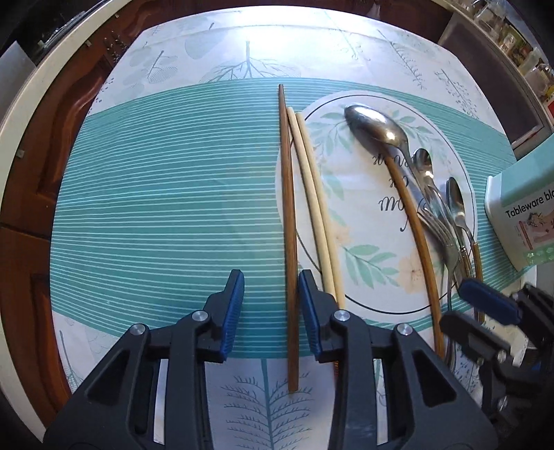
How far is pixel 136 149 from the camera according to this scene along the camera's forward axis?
5.95 inches

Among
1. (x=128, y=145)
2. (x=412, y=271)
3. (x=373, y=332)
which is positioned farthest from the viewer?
(x=128, y=145)

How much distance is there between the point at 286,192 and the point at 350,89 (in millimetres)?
127

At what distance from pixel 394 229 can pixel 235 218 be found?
111mm

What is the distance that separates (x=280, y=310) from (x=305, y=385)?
59mm

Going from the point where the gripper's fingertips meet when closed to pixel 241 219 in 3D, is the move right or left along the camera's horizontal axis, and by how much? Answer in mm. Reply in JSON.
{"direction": "left", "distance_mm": 19}

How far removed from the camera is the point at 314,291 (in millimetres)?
95

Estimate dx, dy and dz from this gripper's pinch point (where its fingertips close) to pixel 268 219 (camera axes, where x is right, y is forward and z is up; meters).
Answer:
(-0.002, 0.005, 0.034)

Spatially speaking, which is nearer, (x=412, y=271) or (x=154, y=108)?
(x=412, y=271)

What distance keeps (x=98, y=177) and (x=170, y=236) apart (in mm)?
104

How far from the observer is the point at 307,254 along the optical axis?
0.130 meters

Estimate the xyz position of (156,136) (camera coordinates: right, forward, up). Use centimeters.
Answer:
(-9.9, 15.3, 6.9)

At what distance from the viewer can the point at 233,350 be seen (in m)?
0.115

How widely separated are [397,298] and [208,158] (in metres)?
0.169

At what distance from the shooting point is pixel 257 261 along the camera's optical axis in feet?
0.424

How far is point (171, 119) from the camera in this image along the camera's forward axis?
0.157 metres

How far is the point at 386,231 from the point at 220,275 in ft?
0.381

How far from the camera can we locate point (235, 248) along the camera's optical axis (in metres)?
0.131

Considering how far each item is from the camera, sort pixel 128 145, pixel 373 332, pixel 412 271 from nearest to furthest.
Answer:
pixel 373 332, pixel 412 271, pixel 128 145

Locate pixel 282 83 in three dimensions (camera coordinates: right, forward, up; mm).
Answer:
(10, 166, 122)

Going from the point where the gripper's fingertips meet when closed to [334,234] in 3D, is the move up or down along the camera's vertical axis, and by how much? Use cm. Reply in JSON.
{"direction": "up", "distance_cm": 2.4}

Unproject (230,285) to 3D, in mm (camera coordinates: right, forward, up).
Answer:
(-21, 103, -34)

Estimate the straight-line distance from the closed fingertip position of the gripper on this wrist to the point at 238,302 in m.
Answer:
0.035

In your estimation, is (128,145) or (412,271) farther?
(128,145)

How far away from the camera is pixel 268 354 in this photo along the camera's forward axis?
11.5 cm

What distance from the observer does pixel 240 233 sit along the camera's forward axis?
0.134 m
